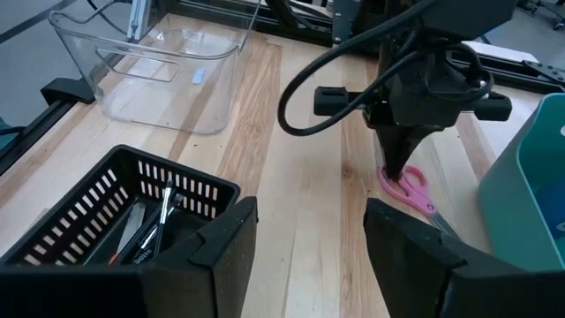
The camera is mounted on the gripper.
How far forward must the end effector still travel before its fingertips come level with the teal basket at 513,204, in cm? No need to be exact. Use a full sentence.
Along the gripper's pointing direction, the teal basket at 513,204 lies ahead of the fingertips by 14 cm.

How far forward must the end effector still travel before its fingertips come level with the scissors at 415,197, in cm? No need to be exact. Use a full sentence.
Along the gripper's pointing direction, the scissors at 415,197 lies ahead of the fingertips by 19 cm.

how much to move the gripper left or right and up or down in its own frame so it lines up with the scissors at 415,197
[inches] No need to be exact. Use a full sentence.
To line the gripper up with the scissors at 415,197 in its own frame, it should move 5 in right and 4 in down.

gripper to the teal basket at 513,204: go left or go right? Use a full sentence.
The side of the gripper that the teal basket at 513,204 is on is the right.

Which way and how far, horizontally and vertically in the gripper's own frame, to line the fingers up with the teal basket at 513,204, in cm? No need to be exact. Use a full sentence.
Aligning the claw with the teal basket at 513,204 in the tool frame takes 20 cm right and 8 cm down.

